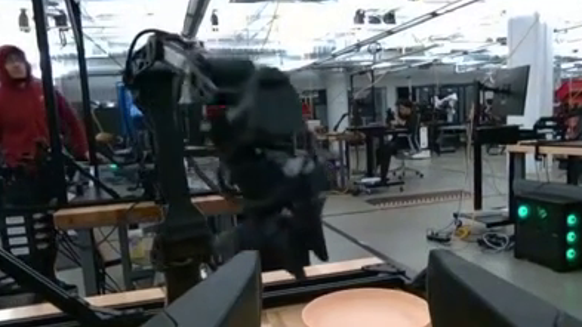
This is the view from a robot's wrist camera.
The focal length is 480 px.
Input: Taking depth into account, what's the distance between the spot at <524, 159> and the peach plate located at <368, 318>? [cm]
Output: Approximately 344.8 cm
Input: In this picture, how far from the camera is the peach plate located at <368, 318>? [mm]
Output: Approximately 695 mm
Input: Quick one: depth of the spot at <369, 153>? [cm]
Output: Approximately 557.3 cm
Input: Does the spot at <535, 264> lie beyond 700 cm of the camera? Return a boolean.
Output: False
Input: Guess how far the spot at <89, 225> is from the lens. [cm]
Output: Approximately 173.7 cm
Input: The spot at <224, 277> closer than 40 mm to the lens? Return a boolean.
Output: False
